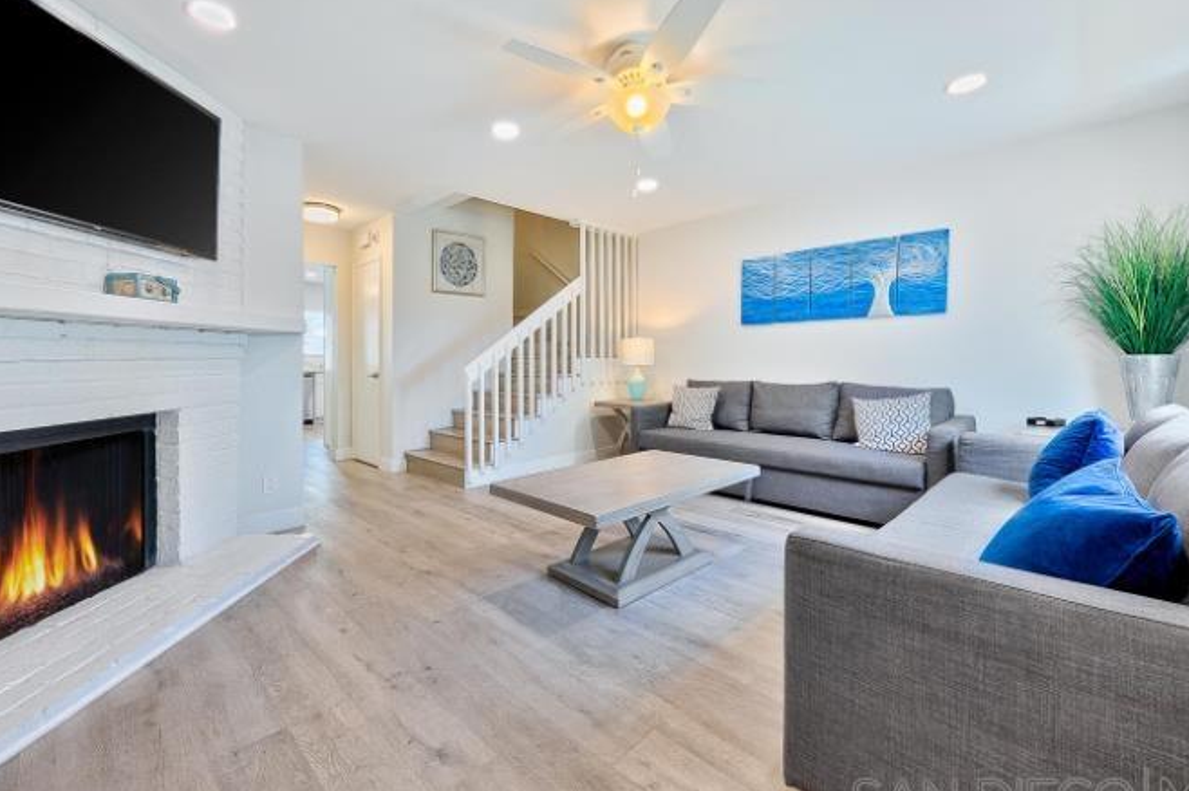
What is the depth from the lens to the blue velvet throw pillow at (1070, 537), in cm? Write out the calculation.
Edges: (984, 545), (1182, 587)
Actual span across the line of sight ≈ 38.7 cm
Span in pixels = sqrt((1182 - 984)^2 + (587 - 545)^2) = 202 px
Focal length ≈ 510 px
Distance from the camera = focal length * actual span / span in pixels = 510 * 38.7 / 202 = 97.7 cm
